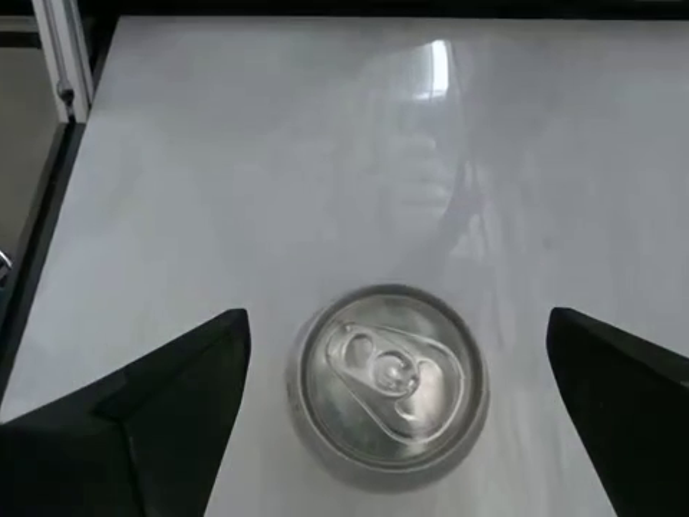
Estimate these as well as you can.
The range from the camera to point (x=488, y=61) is 14.0 inches.
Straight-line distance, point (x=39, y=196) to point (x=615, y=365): 13.6 inches.
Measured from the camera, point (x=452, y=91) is 13.5 inches away.
